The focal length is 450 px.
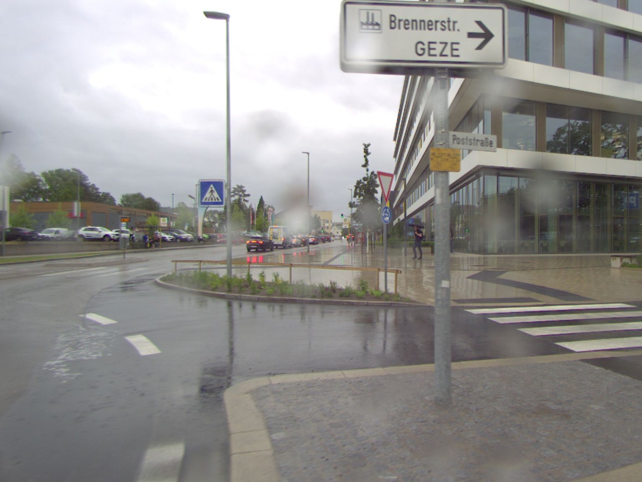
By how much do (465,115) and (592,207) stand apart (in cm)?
5357

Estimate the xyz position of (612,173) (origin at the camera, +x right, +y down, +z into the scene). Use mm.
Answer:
(20023, -4469, 29299)

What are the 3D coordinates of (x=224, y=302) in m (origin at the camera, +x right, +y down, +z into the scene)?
(-2.98, 1.82, 14.30)

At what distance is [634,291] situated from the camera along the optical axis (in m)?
10.2

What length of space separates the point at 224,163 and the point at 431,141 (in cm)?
1118

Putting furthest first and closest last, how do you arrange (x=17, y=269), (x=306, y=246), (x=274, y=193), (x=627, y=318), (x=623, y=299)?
(x=306, y=246)
(x=17, y=269)
(x=274, y=193)
(x=623, y=299)
(x=627, y=318)

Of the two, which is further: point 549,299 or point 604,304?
point 549,299

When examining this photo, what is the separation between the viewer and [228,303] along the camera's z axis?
12002mm

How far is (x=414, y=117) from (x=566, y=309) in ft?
19.7

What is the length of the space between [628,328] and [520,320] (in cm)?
157

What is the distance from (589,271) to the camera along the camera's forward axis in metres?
14.0

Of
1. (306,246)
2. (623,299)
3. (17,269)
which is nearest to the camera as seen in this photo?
(623,299)

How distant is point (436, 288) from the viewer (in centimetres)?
396

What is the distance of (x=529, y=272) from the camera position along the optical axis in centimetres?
1346

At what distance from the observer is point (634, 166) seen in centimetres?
2930

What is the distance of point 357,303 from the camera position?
10590 mm

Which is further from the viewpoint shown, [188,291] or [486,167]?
[188,291]

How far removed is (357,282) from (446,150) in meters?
7.95

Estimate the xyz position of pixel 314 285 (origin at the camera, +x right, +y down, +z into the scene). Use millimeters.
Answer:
(-140, 1056, 11237)

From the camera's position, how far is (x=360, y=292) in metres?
10.2

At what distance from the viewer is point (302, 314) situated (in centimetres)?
1103

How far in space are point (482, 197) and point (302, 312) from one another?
24.0ft

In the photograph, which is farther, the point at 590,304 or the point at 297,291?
the point at 297,291
